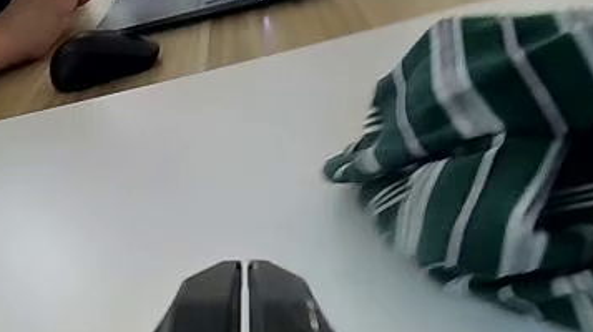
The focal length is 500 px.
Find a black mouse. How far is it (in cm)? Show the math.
Pixel: (95, 57)
Opposite edges: (50, 71), (149, 41)
Apparent size = √((149 − 50)² + (71 − 41)²) = 103 px
True size ≈ 9.3 cm
Depth = focal length × true size ÷ apparent size = 500 × 9.3 ÷ 103 = 45.1 cm
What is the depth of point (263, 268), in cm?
8.7
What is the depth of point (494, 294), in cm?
17.2
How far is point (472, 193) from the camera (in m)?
0.16
